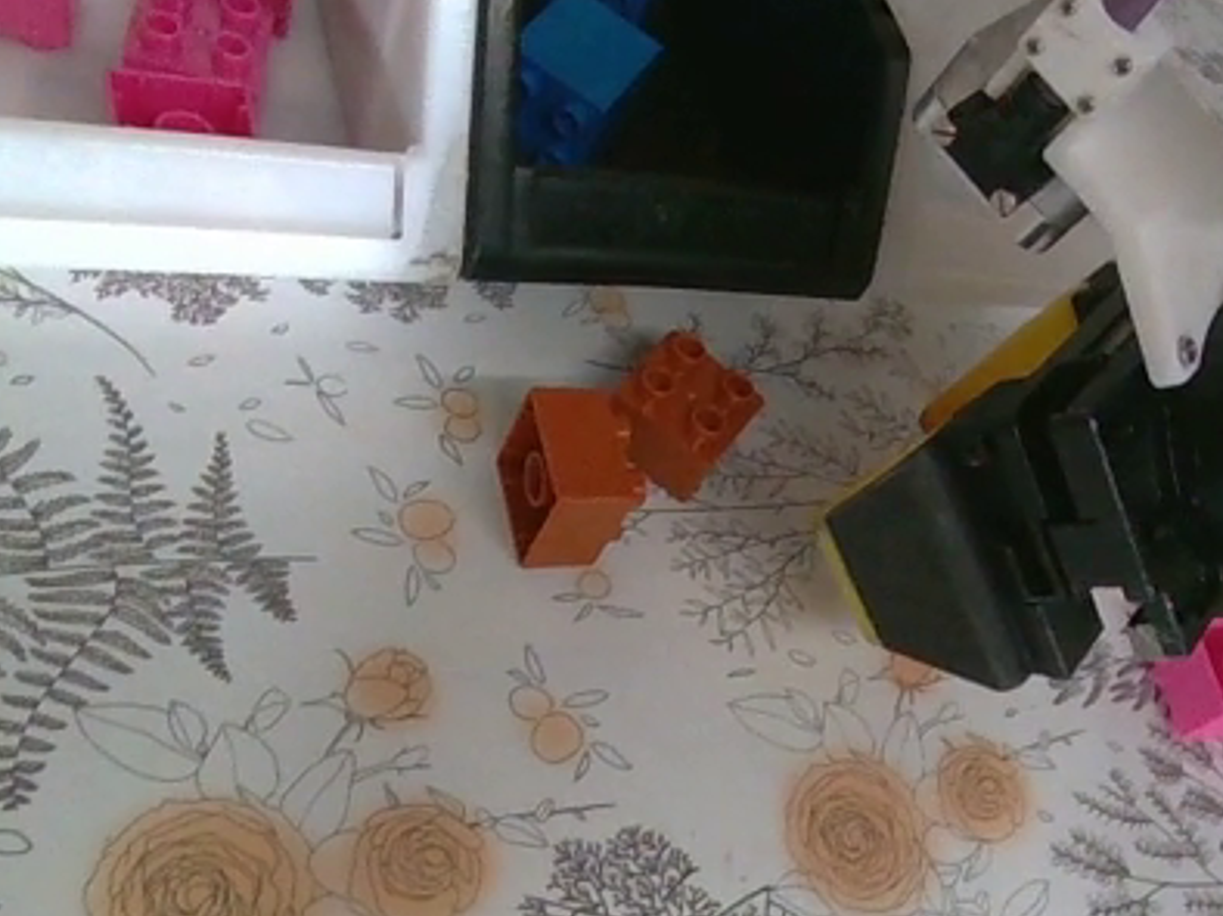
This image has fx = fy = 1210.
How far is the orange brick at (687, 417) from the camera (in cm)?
31.0
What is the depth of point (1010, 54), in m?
0.23
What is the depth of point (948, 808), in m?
0.31
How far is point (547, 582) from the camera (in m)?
0.29
